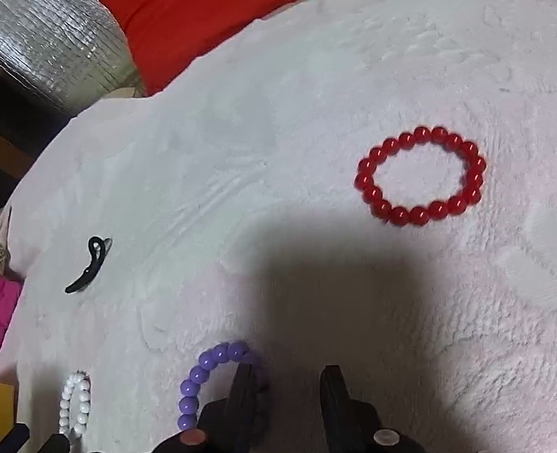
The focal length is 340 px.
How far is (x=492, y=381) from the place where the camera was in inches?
3.68

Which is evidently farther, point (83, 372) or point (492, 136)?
point (83, 372)

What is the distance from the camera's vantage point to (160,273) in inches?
8.62

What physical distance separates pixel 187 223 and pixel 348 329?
5.59 inches

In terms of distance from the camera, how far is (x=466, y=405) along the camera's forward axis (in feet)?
0.31

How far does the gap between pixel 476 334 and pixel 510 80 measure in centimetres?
15.5

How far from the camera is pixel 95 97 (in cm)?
89.8

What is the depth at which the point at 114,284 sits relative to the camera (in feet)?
0.83

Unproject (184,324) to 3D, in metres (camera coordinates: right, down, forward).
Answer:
(-0.055, 0.056, 0.184)

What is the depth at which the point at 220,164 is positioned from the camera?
251 mm

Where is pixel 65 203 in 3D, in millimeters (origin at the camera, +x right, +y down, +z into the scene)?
(-367, -56, 500)

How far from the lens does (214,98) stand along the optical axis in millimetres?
338

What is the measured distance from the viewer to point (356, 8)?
0.990 ft

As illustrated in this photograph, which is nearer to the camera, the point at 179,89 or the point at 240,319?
the point at 240,319

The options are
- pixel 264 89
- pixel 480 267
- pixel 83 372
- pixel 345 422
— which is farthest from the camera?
pixel 264 89

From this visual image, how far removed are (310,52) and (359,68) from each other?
0.247 feet

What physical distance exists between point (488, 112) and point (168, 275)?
0.22 m

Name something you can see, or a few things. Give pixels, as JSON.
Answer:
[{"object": "purple bracelet", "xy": [200, 377]}]
